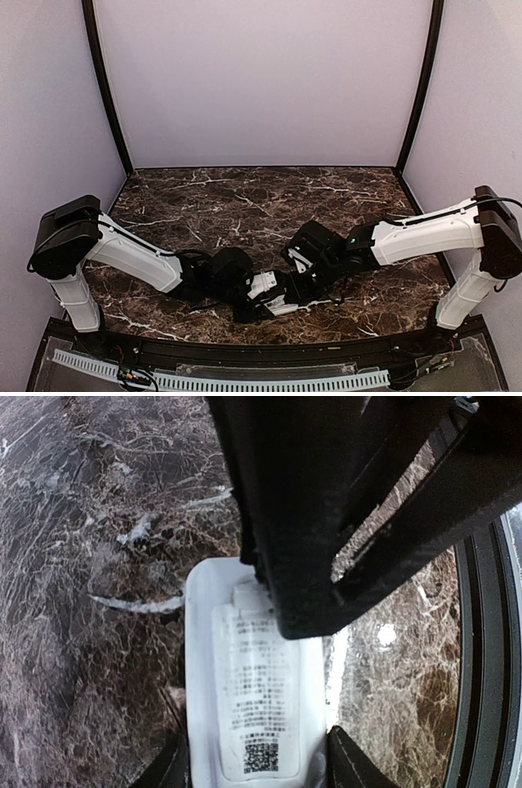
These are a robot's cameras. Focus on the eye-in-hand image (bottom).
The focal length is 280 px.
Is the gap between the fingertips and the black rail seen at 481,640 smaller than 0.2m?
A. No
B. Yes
B
